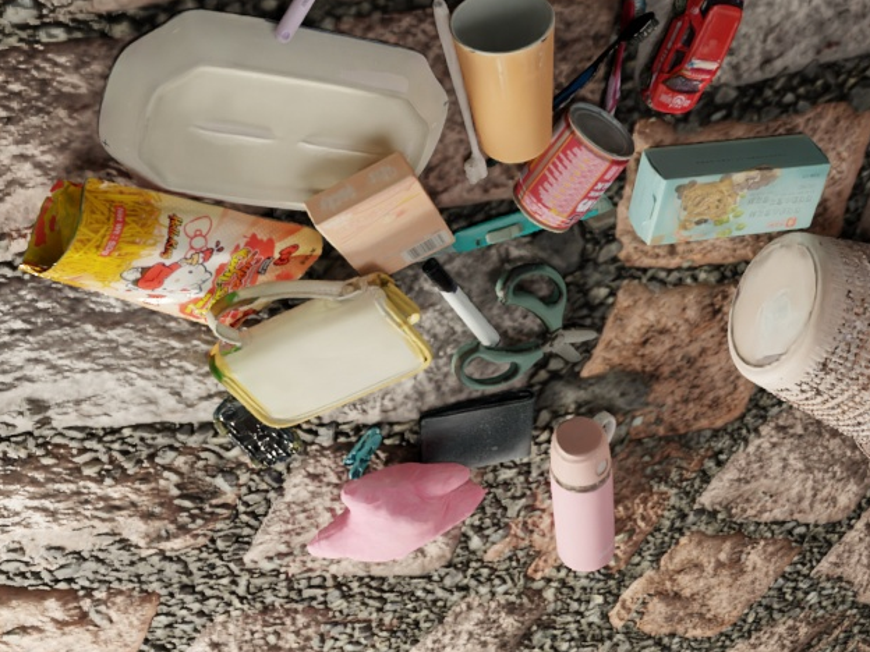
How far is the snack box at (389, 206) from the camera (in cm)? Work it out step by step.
Endpoints: (332, 246), (428, 195)
Real size ≈ 8.7 cm
Size in the image = √((428 − 332)² + (246 − 195)²) = 109 px
Focal length ≈ 1280 px
Depth = focal length × real size ÷ size in the image = 1280 × 8.7 ÷ 109 = 102.2 cm
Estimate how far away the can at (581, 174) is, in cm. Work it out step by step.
Endpoints: (612, 115), (535, 224)
Real size ≈ 11.0 cm
Size in the image = √((612 − 535)² + (224 − 115)²) = 133 px
Depth = focal length × real size ÷ size in the image = 1280 × 11.0 ÷ 133 = 105.9 cm
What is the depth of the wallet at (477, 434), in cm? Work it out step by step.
Endpoints: (418, 443), (533, 422)
Real size ≈ 11.7 cm
Size in the image = √((533 − 418)² + (443 − 422)²) = 117 px
Depth = focal length × real size ÷ size in the image = 1280 × 11.7 ÷ 117 = 128.0 cm
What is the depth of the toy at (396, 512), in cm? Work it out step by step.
Endpoints: (307, 550), (470, 478)
Real size ≈ 17.7 cm
Size in the image = √((470 − 307)² + (550 − 478)²) = 178 px
Depth = focal length × real size ÷ size in the image = 1280 × 17.7 ÷ 178 = 127.3 cm
